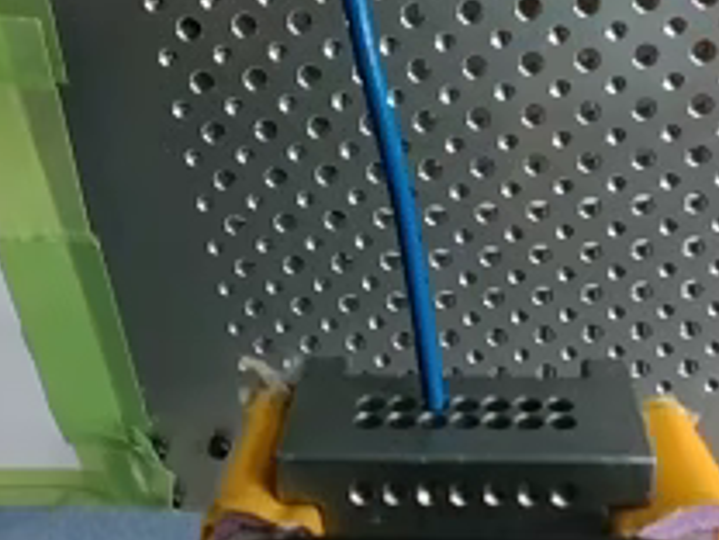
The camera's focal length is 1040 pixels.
What's the depth to the point at (350, 84)? In mm, please. Digits only.
369
What's the depth to the point at (222, 15)? In mm, please. Digits only.
362
Can you estimate how far the point at (582, 171) is from the point at (174, 25)? In mm, please. Digits only.
153
